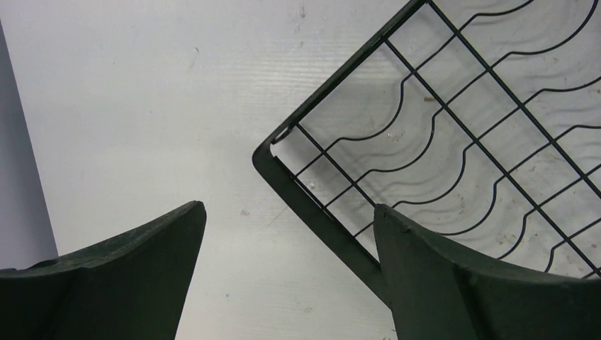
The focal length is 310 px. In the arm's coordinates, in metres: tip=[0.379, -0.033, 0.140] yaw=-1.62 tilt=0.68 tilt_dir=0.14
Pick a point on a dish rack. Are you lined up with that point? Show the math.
Dish rack: at (445, 131)
Where the gripper would land if lowered vertically: (315, 161)
Gap right in the picture ~ 0.107 m
Gap up in the picture ~ 0.028 m
Picture right, in the arm's axes = (cos(yaw), sin(yaw)) = (cos(-1.62), sin(-1.62)) = (-0.049, -0.999)
Picture up, in the arm's axes = (-sin(yaw), cos(yaw)) = (0.999, -0.049)
Move = gap right * picture right + gap up * picture up = 0.107 * (-0.049, -0.999) + 0.028 * (0.999, -0.049) = (0.023, -0.108) m
New position = tip + move = (0.379, -0.033) + (0.023, -0.108) = (0.402, -0.141) m
Distance to move = sqrt(0.023**2 + (-0.108)**2) = 0.110 m
Lined up (within 0.02 m)? 0.110 >= 0.02, so no
